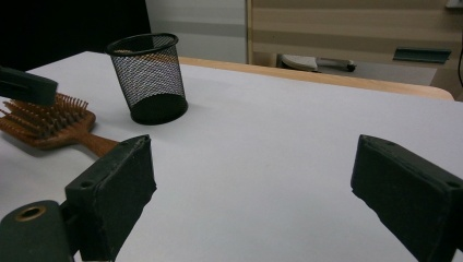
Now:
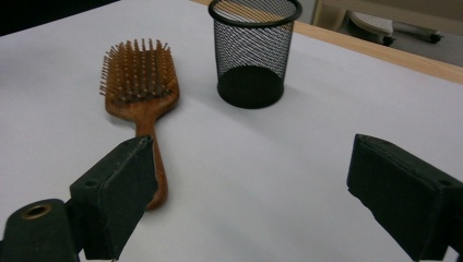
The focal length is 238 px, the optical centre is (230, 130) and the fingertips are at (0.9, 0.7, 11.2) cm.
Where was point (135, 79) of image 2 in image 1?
[49, 115]
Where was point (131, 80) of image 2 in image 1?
[46, 117]
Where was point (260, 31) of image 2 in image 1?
[149, 57]
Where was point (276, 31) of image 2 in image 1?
[162, 55]
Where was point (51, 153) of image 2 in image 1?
out of view
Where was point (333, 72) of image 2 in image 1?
[232, 89]
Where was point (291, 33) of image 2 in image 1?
[177, 57]
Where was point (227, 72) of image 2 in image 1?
[137, 103]
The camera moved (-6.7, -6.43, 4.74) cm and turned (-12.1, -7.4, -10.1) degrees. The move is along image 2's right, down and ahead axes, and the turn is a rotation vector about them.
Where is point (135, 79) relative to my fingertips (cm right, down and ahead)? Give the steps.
In image 1: (49, 115)
Lens distortion: small
With the camera's turn undone = (49, 115) rotated by (12.1, 7.4, 10.1) degrees = (96, 38)
Shift in y = 38 - 79 = -41 px
Pixels from centre = 38 - 130 = -92 px
Depth = (focal length * move down - pixels from centre * move ahead) / shift = (238 * (-6.43) - (-92) * 4.74) / (-41) = (-1530.34 - (-436.08)) / (-41) = -1094.26 / (-41) = 26.7 cm
Right of the camera = (x - centre x) * depth / focal length = (135 - 230) * 26.7 / 238 = -10.7 cm
Down from the camera = (y - centre y) * depth / focal length = (79 - 130) * 26.7 / 238 = -5.7 cm
Offset = (right, down, depth) - fingertips = (-10.7, -5.7, 26.7) - (0.9, 0.7, 11.2) = (-11.6, -6.4, 15.5) cm
If I closed now, would that point be between the fingertips? no
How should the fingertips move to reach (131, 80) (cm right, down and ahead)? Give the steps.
In image 1: (46, 117)
Lens distortion: small
With the camera's turn undone = (46, 117) rotated by (12.1, 7.4, 10.1) degrees = (93, 40)
Shift in y = 40 - 80 = -40 px
Pixels from centre = 40 - 130 = -90 px
Depth = (focal length * move down - pixels from centre * move ahead) / shift = (238 * (-6.43) - (-90) * 4.74) / (-40) = (-1530.34 - (-426.6)) / (-40) = -1103.74 / (-40) = 27.6 cm
Right of the camera = (x - centre x) * depth / focal length = (131 - 230) * 27.6 / 238 = -11.5 cm
Down from the camera = (y - centre y) * depth / focal length = (80 - 130) * 27.6 / 238 = -5.8 cm
Offset = (right, down, depth) - fingertips = (-11.5, -5.8, 27.6) - (0.9, 0.7, 11.2) = (-12.4, -6.5, 16.4) cm
If I closed now, would that point be between the fingertips? no
